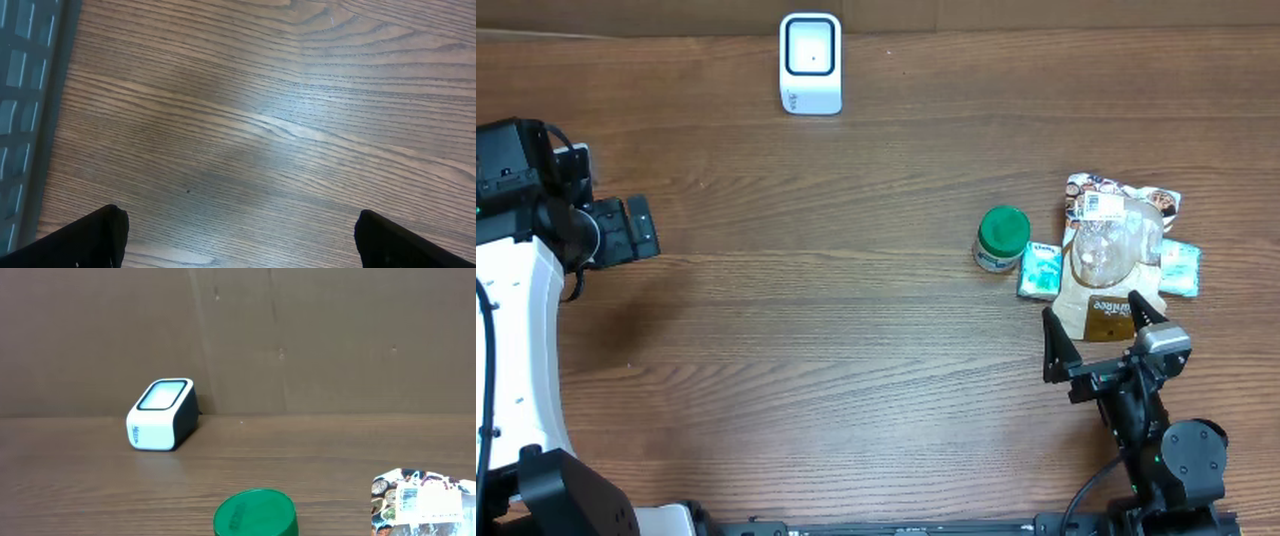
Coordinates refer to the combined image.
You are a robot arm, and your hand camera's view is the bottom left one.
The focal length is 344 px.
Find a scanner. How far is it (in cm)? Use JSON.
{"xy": [162, 415], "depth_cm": 55.3}
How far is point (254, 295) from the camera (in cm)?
57.2
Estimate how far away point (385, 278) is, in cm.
51.6
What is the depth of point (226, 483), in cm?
46.6
